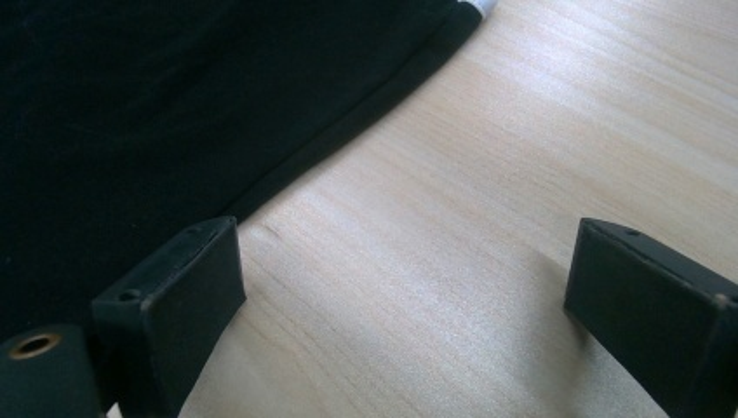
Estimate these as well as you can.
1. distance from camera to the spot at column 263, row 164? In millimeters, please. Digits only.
123
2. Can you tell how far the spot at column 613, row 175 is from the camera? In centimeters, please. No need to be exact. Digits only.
12
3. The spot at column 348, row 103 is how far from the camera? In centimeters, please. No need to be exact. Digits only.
13
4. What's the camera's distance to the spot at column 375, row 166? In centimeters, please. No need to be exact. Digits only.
12
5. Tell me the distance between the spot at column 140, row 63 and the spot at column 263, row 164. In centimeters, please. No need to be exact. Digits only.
7
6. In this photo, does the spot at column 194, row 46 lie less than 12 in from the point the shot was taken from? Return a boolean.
true
